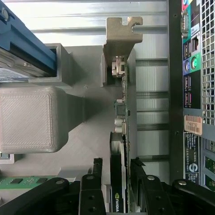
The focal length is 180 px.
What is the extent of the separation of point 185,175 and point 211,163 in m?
0.032

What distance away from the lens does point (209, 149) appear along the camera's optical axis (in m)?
0.188

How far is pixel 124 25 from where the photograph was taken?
0.092 meters

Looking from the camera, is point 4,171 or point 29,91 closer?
point 29,91

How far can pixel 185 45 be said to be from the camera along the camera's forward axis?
191 millimetres

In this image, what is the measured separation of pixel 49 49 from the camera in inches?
6.23

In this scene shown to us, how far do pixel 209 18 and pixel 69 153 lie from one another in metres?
0.198

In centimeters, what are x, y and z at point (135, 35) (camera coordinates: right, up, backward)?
(1.5, 3.7, -9.2)

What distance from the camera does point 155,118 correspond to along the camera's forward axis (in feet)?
0.719

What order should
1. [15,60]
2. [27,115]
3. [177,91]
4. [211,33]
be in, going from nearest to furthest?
[27,115]
[15,60]
[211,33]
[177,91]

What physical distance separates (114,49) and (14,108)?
6.7cm

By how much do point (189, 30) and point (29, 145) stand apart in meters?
0.185

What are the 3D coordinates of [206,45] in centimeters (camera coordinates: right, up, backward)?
(8.7, 5.5, -15.2)

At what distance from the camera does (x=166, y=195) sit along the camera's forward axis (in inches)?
3.38

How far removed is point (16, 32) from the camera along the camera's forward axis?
10.1 centimetres

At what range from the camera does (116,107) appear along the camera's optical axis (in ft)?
0.472

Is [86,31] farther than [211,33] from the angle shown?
Yes
